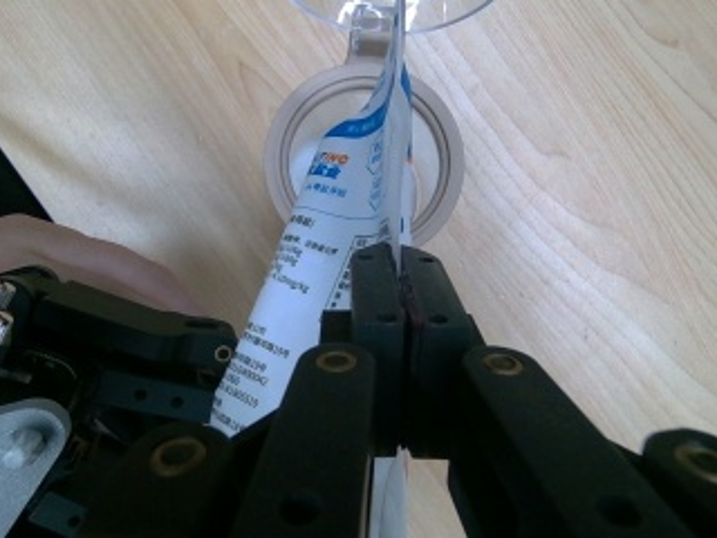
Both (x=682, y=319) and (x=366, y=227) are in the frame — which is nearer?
(x=366, y=227)

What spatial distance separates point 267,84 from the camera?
0.279 m

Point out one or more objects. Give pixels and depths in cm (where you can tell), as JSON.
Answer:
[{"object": "clear lid", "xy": [382, 12]}, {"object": "pouch", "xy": [326, 211], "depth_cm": 14.4}]

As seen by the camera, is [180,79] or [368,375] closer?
[368,375]

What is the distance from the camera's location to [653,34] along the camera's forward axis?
29.3cm

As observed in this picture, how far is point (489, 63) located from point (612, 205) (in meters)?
0.112

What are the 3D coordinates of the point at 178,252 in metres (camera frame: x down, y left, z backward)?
(-0.010, 0.103, -0.277)

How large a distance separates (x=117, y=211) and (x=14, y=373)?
0.173 m

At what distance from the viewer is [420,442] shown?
0.282 feet

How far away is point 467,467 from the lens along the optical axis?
7.6 centimetres

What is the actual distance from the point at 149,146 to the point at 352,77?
146mm

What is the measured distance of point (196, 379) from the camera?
0.131 metres

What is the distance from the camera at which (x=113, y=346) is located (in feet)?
0.423

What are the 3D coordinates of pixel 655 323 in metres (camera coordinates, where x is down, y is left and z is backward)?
(0.033, -0.179, -0.296)

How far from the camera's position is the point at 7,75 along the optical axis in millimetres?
270

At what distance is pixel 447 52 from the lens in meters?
0.285

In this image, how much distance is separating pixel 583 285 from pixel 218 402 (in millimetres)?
241

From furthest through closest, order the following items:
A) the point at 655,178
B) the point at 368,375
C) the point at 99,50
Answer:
the point at 655,178, the point at 99,50, the point at 368,375
